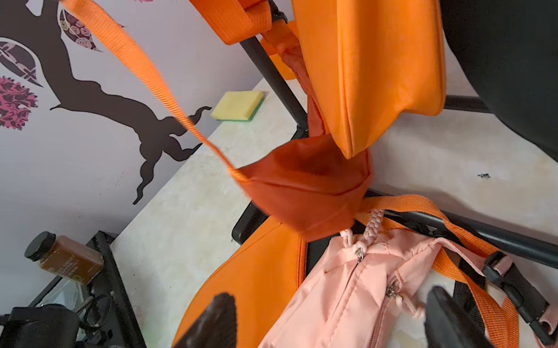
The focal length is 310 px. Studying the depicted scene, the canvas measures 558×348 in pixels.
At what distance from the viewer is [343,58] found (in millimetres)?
177

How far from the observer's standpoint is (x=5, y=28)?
1.741ft

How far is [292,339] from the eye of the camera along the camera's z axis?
0.29 m

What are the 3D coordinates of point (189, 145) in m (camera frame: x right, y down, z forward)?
(-0.202, -0.068, 0.765)

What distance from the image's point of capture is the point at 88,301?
599 mm

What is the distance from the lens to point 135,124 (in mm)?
688

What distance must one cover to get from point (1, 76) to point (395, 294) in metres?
0.65

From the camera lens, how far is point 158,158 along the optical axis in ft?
2.43

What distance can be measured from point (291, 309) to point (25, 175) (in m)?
0.56

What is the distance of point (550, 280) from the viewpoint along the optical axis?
0.26m

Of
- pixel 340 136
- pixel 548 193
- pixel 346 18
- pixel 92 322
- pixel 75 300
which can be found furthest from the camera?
pixel 75 300

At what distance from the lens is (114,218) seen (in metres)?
0.74

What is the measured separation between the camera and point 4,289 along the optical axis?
681 mm

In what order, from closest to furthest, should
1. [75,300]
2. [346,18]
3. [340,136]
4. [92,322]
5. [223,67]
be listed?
[346,18] → [340,136] → [92,322] → [75,300] → [223,67]

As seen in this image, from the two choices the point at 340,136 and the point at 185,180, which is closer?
the point at 340,136

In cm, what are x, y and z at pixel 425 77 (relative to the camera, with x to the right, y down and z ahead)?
(9.2, -5.7, 17.6)

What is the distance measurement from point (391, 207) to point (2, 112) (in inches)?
24.70

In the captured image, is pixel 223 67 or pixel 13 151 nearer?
pixel 13 151

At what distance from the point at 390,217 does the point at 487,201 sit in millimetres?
114

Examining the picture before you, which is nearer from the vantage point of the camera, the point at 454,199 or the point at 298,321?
the point at 298,321

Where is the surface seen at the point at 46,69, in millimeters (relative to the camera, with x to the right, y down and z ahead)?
(-387, -169, 578)

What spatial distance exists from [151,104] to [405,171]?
539 mm

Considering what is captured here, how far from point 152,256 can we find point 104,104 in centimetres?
28.7
